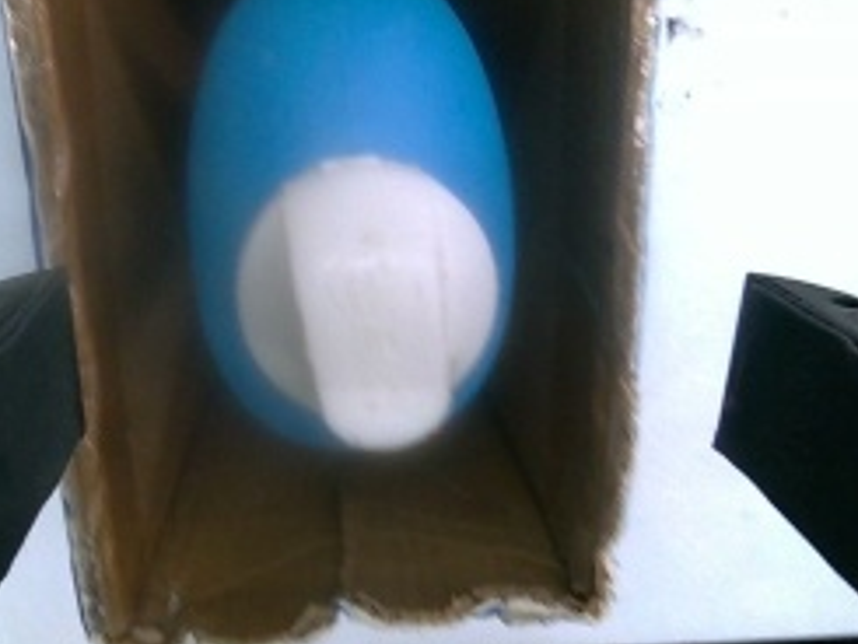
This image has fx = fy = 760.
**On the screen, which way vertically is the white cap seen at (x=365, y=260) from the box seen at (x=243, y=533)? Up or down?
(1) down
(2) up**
(2) up

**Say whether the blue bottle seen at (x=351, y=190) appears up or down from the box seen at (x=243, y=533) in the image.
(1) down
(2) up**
(2) up

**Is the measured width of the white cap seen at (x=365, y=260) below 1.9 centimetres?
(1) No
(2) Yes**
(1) No

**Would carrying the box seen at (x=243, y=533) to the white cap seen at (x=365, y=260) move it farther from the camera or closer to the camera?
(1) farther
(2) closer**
(2) closer

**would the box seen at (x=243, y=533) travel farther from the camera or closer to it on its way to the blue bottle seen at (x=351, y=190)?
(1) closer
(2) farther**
(1) closer

